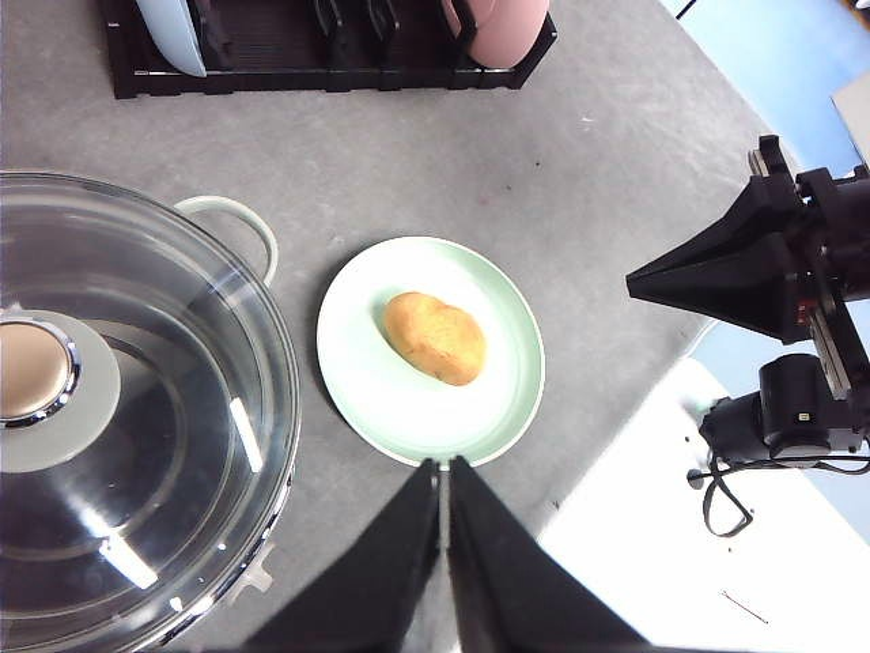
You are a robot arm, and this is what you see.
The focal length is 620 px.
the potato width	2 inches
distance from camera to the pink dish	23 inches
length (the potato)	4 inches
